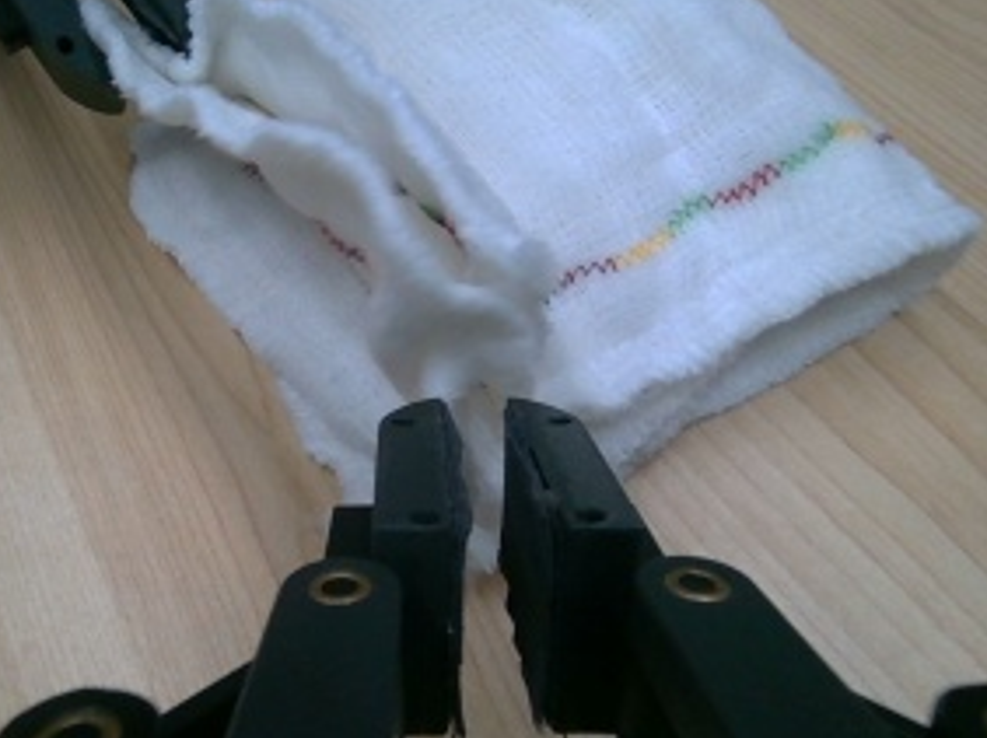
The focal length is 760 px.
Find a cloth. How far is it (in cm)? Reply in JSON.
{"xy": [544, 194], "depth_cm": 14.1}
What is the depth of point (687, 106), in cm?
14.4
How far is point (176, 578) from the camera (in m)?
0.135
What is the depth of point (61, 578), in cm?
13.5
